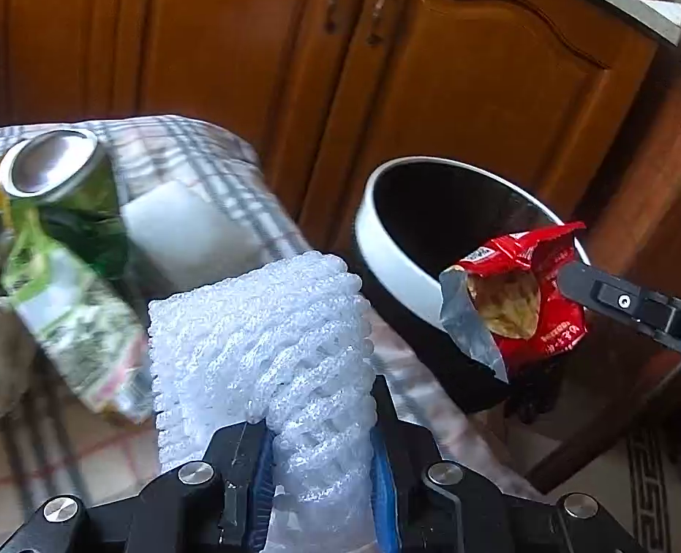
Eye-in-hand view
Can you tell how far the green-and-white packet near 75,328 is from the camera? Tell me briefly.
Looks like 154 mm.
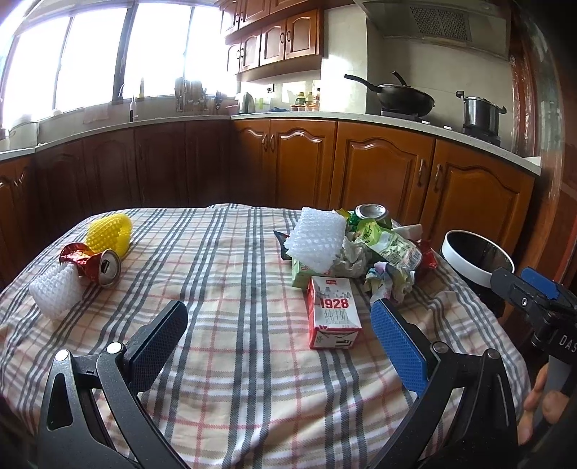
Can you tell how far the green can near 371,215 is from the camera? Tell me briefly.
Looks like 333 mm.
